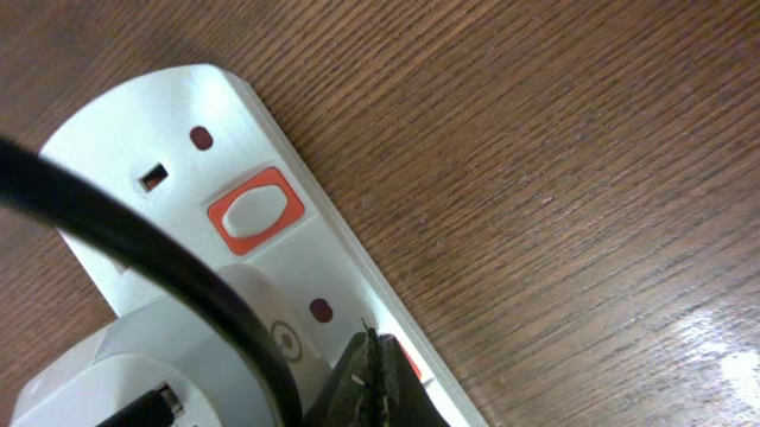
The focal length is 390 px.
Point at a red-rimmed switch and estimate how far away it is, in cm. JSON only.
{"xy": [259, 208], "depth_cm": 10.0}
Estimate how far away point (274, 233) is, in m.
0.100
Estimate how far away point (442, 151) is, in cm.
11.6
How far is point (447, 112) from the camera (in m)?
0.115
